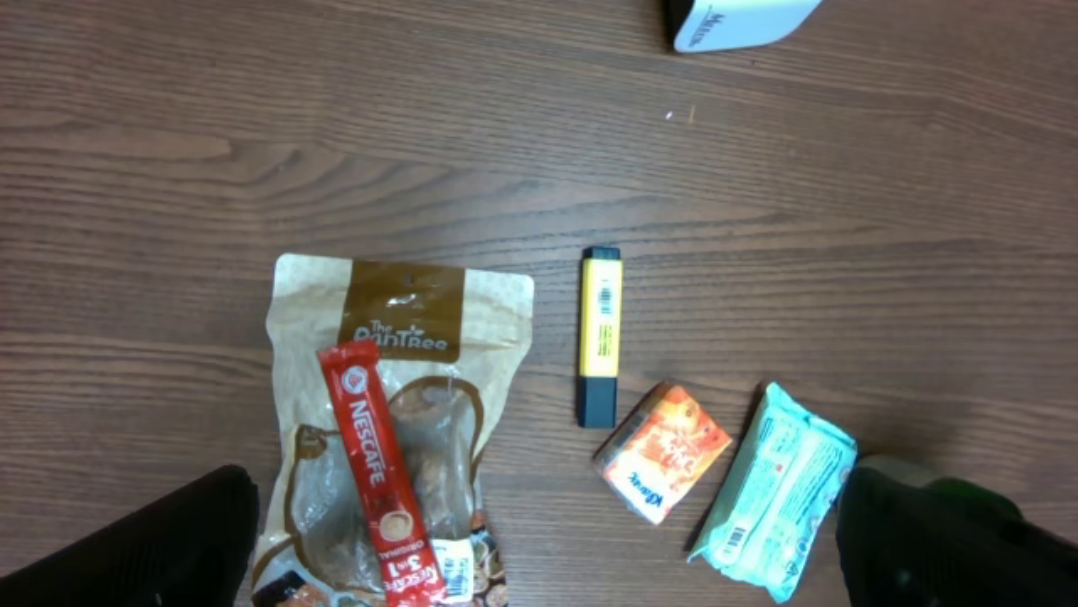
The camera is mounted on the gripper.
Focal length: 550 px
If this photo were rotated a quarter turn clockwise, would the orange packet at x=661, y=452 end up above or below the red Nescafe stick at x=413, y=580?
Answer: below
Counting objects from the left edge of the photo, would the orange packet at x=661, y=452 be counted before the red Nescafe stick at x=413, y=580?
Answer: no
Scanning the photo from top to bottom, do you reach the red Nescafe stick at x=413, y=580 before the orange packet at x=661, y=452?
Answer: no
